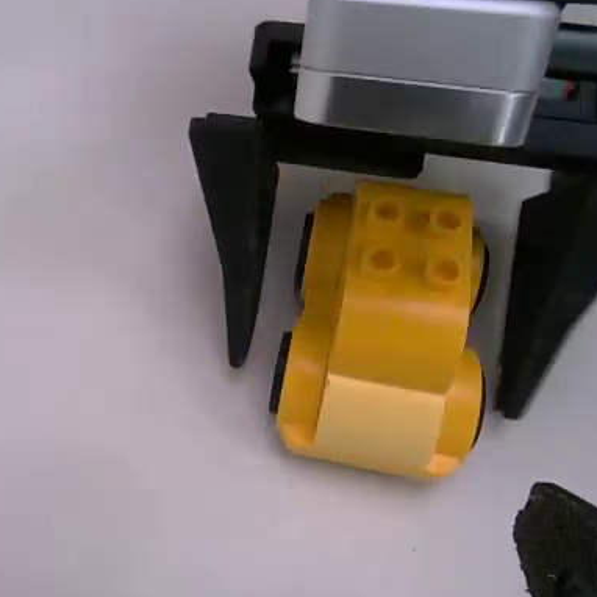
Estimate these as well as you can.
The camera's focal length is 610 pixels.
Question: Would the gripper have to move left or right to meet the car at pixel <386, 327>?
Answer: right

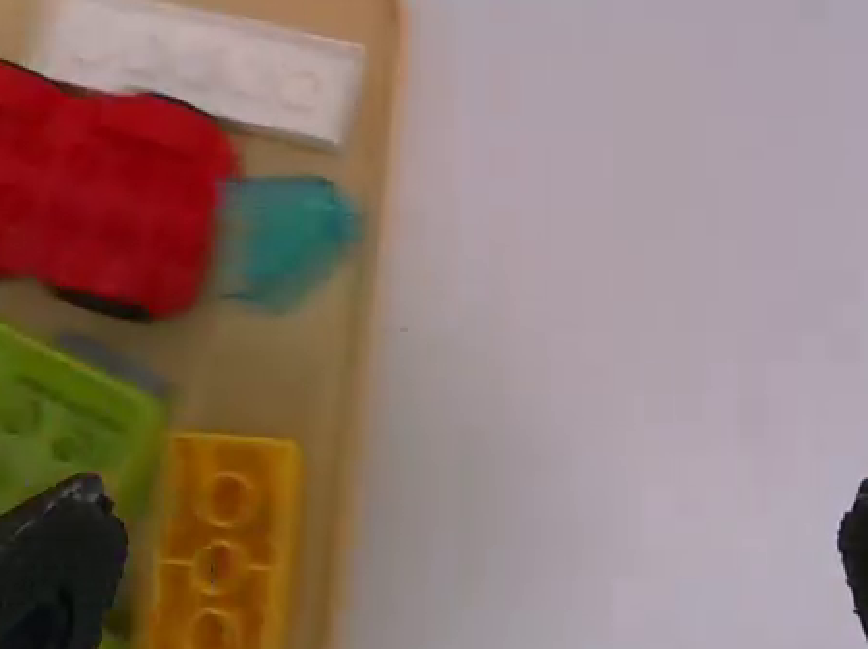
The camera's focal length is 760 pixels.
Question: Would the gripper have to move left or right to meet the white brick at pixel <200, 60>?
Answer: left

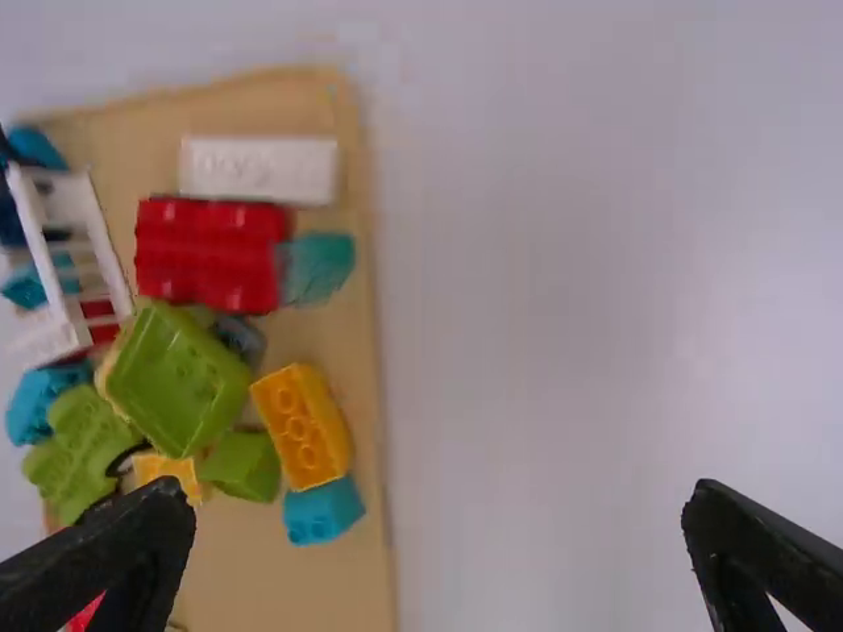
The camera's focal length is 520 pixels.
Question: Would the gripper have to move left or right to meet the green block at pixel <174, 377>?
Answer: left

